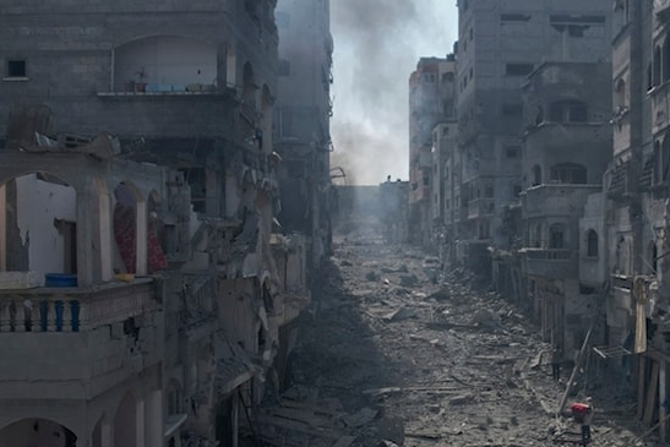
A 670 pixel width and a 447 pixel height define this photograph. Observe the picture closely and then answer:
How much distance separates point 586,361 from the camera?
34.4 meters

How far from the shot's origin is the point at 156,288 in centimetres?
1561

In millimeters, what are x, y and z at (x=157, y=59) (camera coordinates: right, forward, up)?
(-4660, 25677, 4332)

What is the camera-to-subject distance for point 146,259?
51.7 feet

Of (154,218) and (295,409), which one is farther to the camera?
(295,409)

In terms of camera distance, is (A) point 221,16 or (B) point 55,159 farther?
(A) point 221,16

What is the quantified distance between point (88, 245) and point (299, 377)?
2329 centimetres

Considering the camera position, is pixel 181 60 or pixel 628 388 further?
pixel 628 388

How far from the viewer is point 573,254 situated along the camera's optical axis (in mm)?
38325

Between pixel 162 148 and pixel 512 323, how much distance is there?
27.4m

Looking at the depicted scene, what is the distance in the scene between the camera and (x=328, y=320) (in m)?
47.0

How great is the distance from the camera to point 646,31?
31593mm

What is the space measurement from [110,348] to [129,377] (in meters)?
1.29

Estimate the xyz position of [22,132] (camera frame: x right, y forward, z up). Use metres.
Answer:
(-4.26, 13.43, 1.22)

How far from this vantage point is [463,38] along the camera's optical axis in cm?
6453

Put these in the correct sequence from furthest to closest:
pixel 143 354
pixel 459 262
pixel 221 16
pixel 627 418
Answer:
pixel 459 262 → pixel 627 418 → pixel 221 16 → pixel 143 354

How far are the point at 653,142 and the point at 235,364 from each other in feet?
47.8

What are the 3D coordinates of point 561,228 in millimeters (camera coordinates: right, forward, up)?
(10013, 40145, -193)

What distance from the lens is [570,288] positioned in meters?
38.2

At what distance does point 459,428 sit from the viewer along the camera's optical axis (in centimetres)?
2979

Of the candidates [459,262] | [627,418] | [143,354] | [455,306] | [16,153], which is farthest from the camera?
[459,262]

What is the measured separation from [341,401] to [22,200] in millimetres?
21132

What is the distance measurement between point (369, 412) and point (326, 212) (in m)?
31.7
